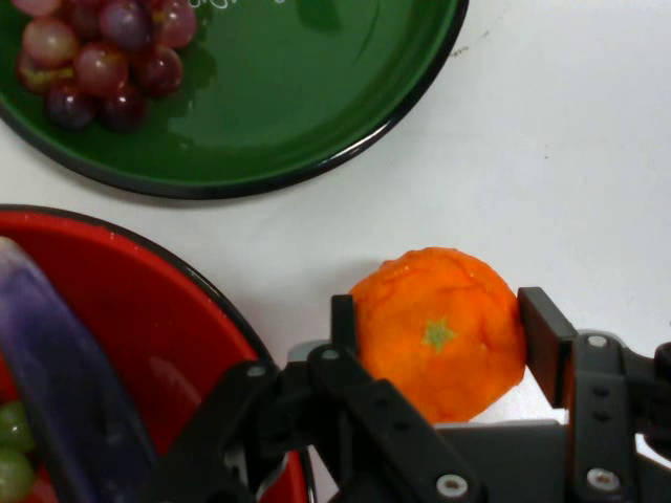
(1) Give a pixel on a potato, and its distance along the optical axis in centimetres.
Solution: can't see any potato
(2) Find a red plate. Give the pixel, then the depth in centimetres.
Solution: (157, 315), 24.5 cm
